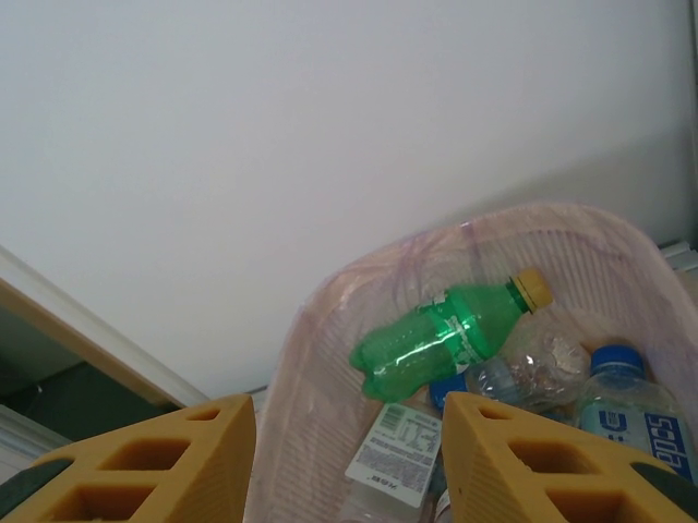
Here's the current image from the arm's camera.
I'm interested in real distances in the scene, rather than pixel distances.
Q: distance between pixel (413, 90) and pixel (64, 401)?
313.2cm

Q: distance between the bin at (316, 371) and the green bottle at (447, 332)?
10.3cm

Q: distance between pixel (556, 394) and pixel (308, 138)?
38.8cm

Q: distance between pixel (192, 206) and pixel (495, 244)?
43.7cm

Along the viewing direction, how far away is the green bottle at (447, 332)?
31.1cm

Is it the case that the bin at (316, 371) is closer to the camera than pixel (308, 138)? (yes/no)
yes

